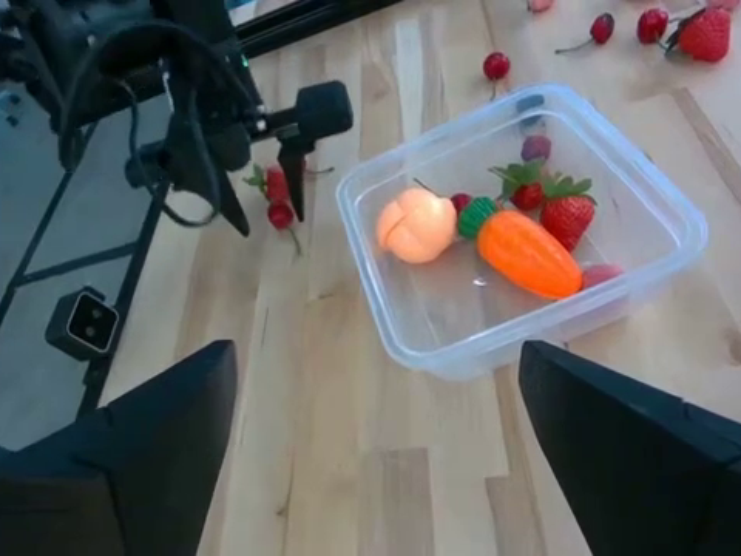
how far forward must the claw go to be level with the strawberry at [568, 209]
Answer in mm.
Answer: About 215 mm.
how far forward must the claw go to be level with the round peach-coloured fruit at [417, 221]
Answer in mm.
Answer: About 232 mm.
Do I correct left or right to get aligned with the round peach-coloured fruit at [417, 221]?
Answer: Should be right.
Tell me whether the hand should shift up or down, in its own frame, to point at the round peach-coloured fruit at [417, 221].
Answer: Move down.
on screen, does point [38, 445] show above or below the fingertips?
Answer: In the shot, point [38, 445] is below the fingertips.
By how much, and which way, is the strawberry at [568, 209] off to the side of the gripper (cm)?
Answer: Should be 13 cm to the right.
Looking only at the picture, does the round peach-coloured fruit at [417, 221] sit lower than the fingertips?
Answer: No.
